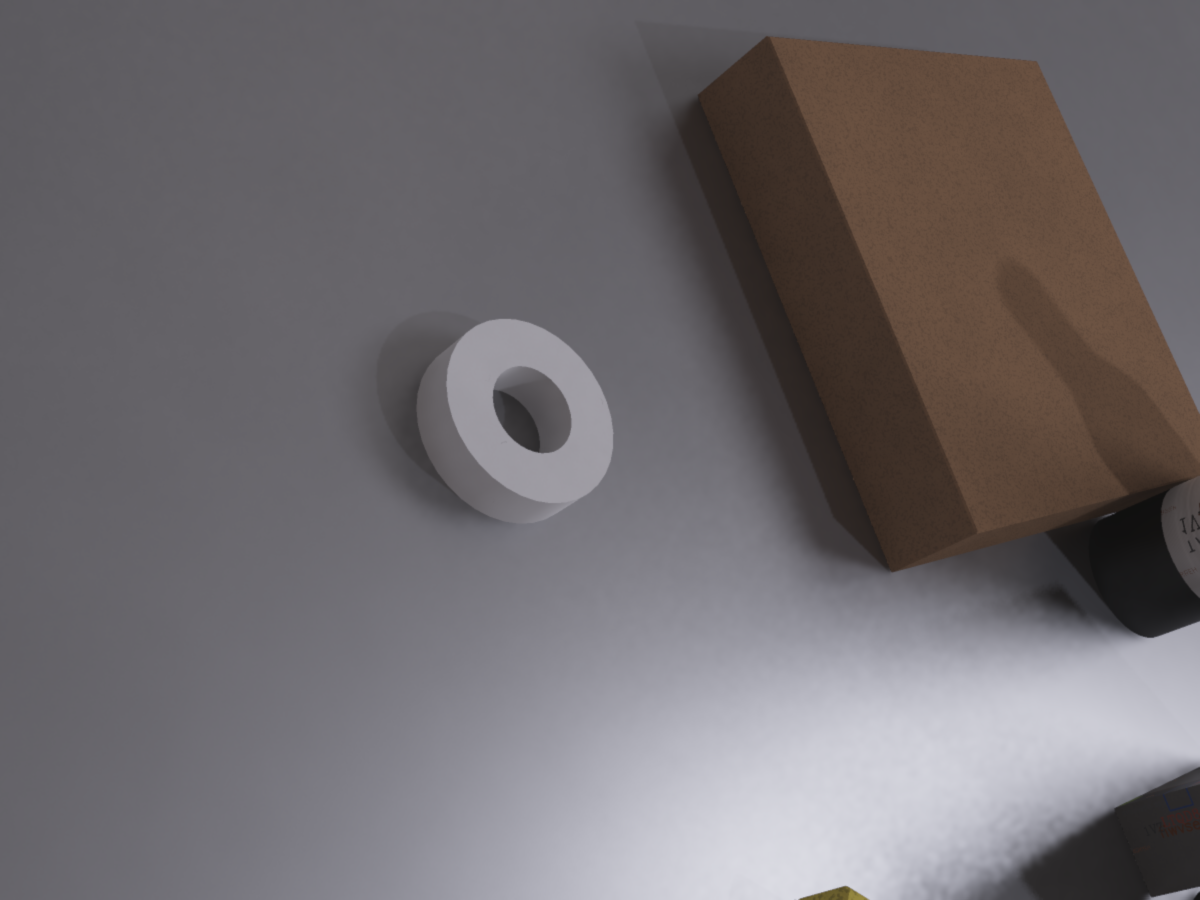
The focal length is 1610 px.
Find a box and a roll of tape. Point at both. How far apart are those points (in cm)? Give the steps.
Box: at (952, 291), depth ≈ 67.2 cm
Roll of tape: at (480, 439), depth ≈ 52.0 cm
Offset in the image plane ≈ 19.6 cm
Depth offset = 67.2 - 52.0 = 15.2 cm
Total distance = sqrt(offset in the image plane^2 + depth offset^2) = sqrt(19.6^2 + 15.2^2) = 24.8 cm
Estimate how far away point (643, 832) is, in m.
0.522
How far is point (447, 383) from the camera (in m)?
0.521
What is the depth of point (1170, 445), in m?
0.731
